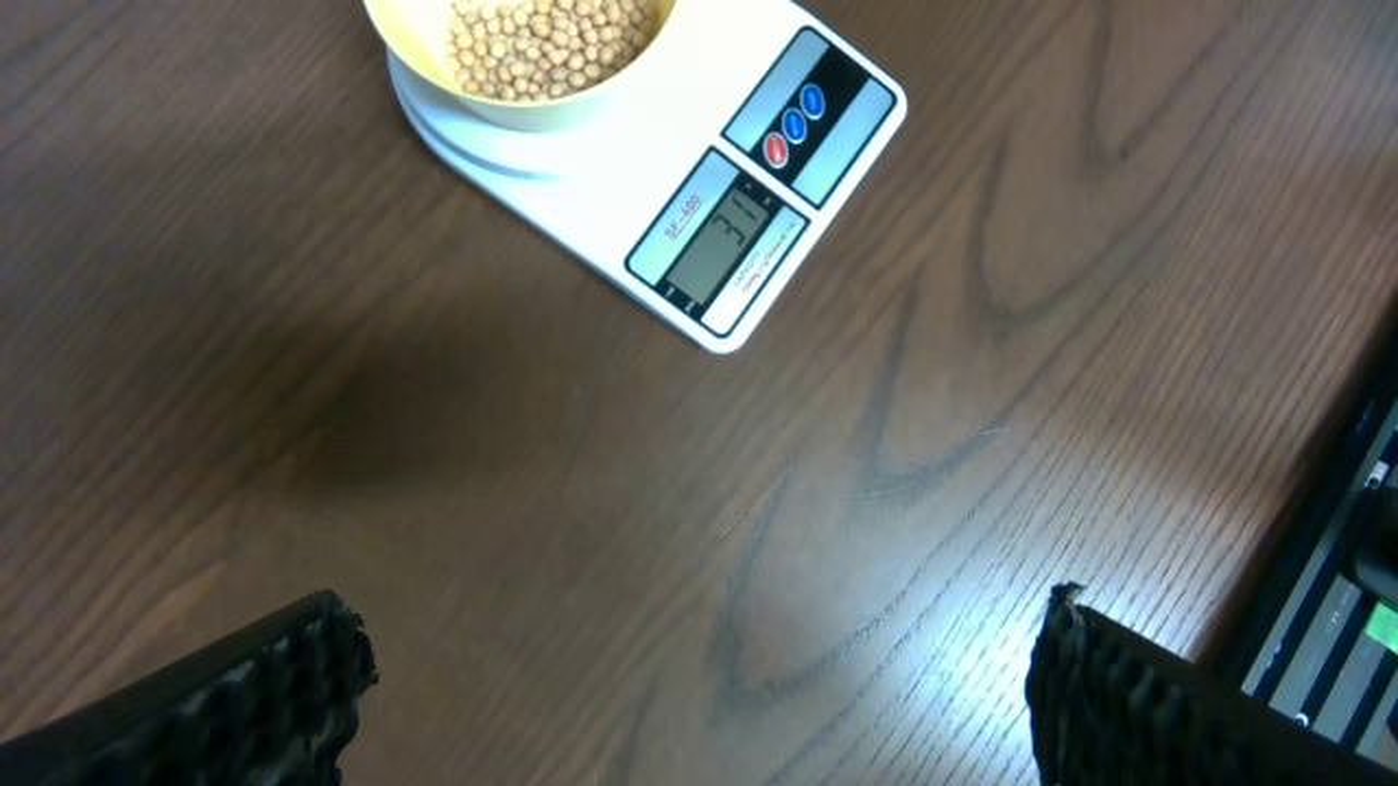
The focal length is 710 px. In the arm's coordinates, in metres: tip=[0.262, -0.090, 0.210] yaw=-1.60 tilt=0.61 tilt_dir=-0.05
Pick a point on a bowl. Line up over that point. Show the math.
Bowl: pixel (525, 53)
Where the gripper would land: (692, 546)
Error right in the picture ≈ -0.070 m
Error up in the picture ≈ 0.193 m
Picture right, in the arm's axes = (cos(yaw), sin(yaw)) = (cos(-1.60), sin(-1.60)) = (-0.029, -1.000)
Picture up, in the arm's axes = (-sin(yaw), cos(yaw)) = (1.000, -0.029)
Move = error right * picture right + error up * picture up = -0.070 * (-0.029, -1.000) + 0.193 * (1.000, -0.029) = (0.195, 0.064) m
Target = tip + move = (0.262, -0.090) + (0.195, 0.064) = (0.457, -0.026) m
Length of the move = sqrt(0.195^2 + 0.064^2) = 0.205 m
Lined up before moving (within 0.02 m)? 0.205 >= 0.02, so no
